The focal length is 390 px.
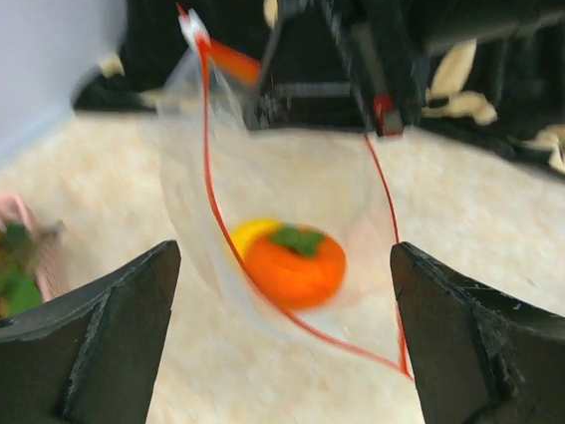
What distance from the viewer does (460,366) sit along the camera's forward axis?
0.090 m

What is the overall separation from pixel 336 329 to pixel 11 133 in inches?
20.21

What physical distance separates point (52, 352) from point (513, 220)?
1.714ft

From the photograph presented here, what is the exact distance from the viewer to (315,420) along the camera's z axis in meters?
0.373

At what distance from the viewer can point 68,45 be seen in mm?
539

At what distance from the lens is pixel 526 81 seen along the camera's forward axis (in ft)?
1.453

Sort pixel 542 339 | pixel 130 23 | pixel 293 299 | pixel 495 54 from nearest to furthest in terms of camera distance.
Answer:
1. pixel 542 339
2. pixel 293 299
3. pixel 495 54
4. pixel 130 23

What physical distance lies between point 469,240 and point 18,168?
58.8 cm

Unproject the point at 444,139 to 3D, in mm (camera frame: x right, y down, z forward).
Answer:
(227, -102, 540)

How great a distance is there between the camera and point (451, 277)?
0.105 metres

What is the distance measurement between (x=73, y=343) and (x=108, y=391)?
0.022 metres

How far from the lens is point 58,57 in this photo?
0.537 m

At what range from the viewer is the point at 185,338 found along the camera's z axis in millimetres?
410

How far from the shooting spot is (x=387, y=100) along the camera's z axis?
0.150 meters

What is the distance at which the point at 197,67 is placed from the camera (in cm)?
19.6

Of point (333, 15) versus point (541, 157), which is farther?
point (541, 157)

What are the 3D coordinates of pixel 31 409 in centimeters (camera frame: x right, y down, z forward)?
(-4.3, 3.4, 6.7)

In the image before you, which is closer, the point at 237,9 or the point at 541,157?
the point at 237,9

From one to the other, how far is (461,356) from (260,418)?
334 millimetres

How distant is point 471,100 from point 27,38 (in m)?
0.567

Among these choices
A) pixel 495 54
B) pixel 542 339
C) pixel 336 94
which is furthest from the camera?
pixel 495 54

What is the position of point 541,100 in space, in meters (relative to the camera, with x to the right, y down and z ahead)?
(0.309, -0.133, 0.455)

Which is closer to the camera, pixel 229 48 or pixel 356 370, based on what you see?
pixel 356 370
